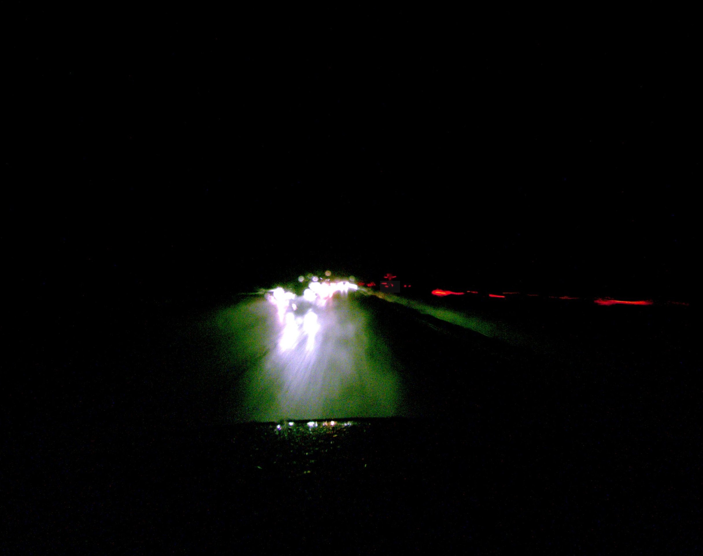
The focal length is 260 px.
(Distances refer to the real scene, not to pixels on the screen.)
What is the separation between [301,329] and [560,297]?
19.2 m

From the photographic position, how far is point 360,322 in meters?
11.1

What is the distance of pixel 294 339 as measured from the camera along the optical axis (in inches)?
316

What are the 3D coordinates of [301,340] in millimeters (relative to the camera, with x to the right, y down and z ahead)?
(-1514, 1900, 7875)

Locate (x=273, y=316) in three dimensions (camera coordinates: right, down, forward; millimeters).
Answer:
(-4220, 2109, 14142)

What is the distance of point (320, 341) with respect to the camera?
761 centimetres

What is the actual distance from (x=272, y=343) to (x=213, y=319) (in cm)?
767

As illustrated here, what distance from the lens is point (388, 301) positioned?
61.3 ft

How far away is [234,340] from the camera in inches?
319

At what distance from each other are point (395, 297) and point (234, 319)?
367 inches

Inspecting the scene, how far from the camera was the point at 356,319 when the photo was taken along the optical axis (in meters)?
12.0

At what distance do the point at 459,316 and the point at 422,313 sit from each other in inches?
96.0

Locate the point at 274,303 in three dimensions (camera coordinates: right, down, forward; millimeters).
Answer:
(-7088, 2347, 24079)

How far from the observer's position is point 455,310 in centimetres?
787

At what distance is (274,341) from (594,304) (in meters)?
19.2

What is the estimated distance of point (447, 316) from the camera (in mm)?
8262

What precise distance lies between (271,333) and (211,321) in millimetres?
5265

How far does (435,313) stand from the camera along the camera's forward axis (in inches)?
363
